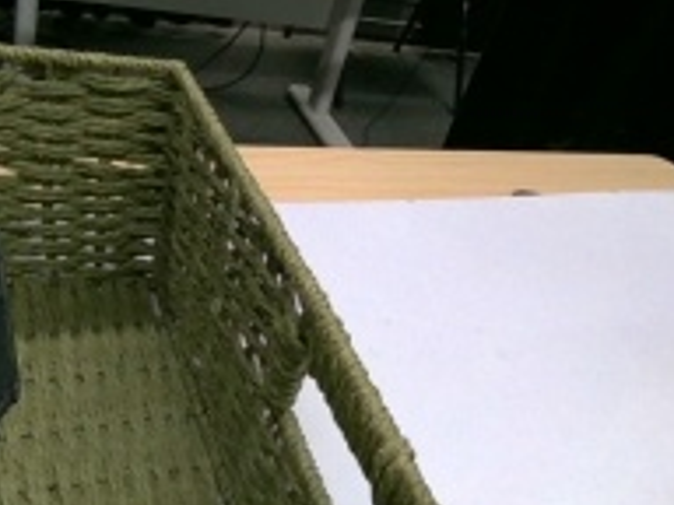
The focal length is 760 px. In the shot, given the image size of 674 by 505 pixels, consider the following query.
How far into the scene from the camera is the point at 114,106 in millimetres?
308

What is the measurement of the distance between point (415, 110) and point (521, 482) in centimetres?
202.8

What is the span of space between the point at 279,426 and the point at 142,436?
82 mm

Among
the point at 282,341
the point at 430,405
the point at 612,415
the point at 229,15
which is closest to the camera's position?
the point at 282,341

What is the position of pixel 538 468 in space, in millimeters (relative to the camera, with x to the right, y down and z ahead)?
(93, 100, 354)

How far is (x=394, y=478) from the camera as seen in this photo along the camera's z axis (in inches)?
6.87

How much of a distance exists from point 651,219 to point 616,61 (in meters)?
1.003

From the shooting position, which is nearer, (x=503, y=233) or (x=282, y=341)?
(x=282, y=341)

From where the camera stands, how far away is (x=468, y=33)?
256.2cm

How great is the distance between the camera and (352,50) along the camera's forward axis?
2524 mm

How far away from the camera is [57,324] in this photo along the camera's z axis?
1.076ft

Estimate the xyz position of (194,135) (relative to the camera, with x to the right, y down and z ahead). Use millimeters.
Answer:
(-55, -45, 292)

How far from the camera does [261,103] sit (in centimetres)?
202.9

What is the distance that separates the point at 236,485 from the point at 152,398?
0.198 feet

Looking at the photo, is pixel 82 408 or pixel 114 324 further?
pixel 114 324

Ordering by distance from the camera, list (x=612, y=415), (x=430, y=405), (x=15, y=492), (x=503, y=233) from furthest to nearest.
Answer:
(x=503, y=233) → (x=612, y=415) → (x=430, y=405) → (x=15, y=492)

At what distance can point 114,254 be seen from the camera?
349 millimetres

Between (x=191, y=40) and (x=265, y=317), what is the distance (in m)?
2.076

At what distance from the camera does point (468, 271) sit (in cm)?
46.9

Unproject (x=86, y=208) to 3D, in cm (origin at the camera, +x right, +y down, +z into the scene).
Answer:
(-10.9, -1.9, 33.0)

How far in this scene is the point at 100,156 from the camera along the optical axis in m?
0.319

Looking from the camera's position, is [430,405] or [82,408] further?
[430,405]

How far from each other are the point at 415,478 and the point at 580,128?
1.531m
